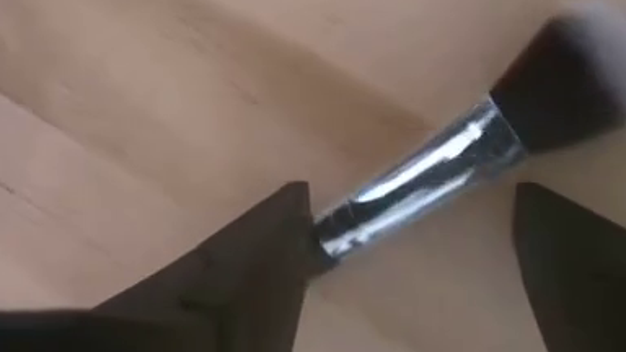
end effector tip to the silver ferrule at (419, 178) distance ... 10 millimeters
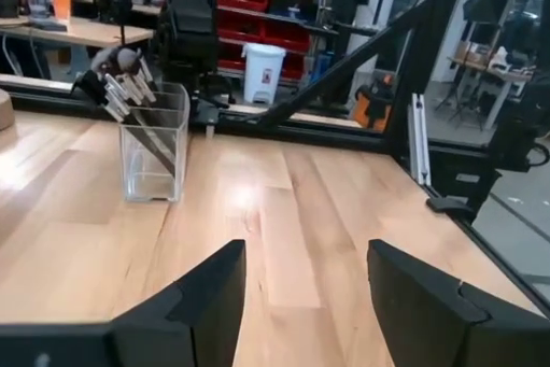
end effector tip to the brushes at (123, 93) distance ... 262 millimeters
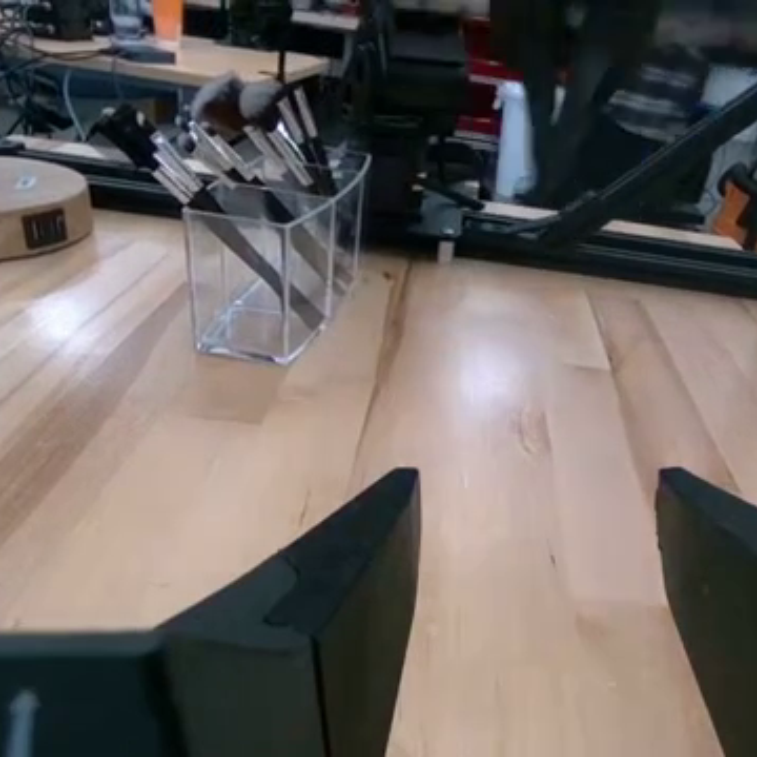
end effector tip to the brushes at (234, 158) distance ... 332 millimeters
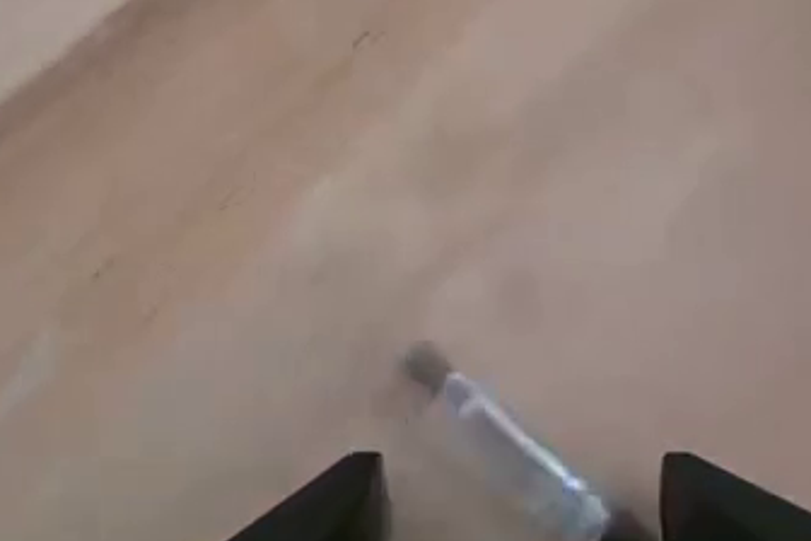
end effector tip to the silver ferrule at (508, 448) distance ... 10 millimeters
